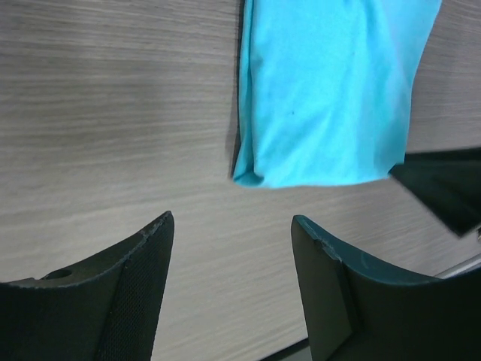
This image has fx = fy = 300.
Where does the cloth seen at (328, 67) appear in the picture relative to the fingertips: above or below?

above

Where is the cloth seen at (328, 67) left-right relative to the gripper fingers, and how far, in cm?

right 7.6

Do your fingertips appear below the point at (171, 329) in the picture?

no

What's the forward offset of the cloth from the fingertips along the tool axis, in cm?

14.4

